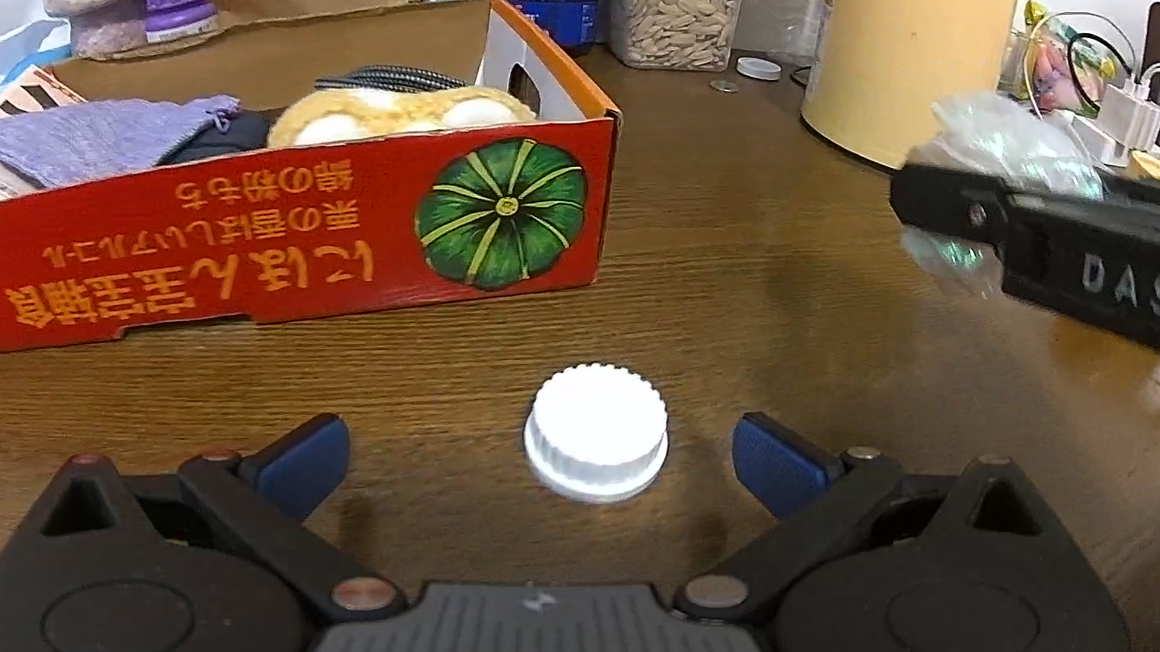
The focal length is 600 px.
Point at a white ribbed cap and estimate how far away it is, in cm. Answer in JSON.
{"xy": [597, 424], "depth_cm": 15.7}
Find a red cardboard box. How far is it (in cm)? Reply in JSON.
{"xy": [305, 231], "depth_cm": 18.5}
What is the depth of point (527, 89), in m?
0.30
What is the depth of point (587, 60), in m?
0.49
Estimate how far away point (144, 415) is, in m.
0.16
